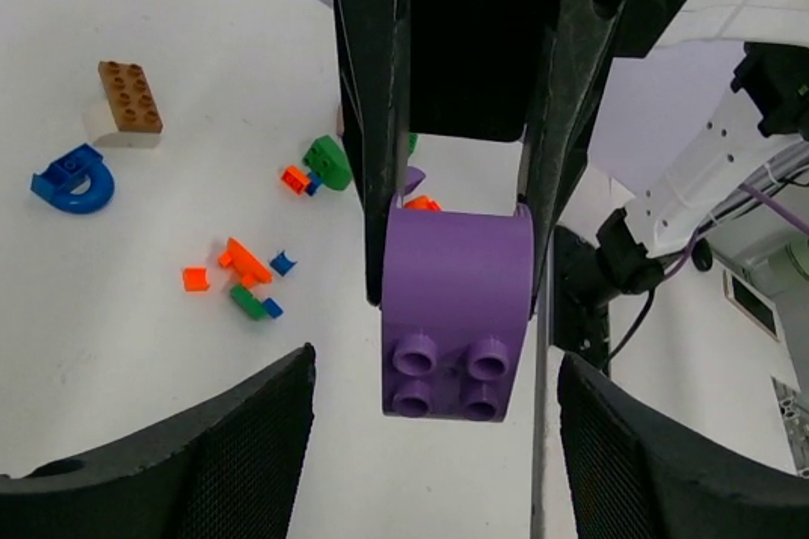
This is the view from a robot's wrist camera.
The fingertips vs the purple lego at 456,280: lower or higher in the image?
lower
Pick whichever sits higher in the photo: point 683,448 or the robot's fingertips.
the robot's fingertips
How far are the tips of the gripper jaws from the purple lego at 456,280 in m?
0.034 m
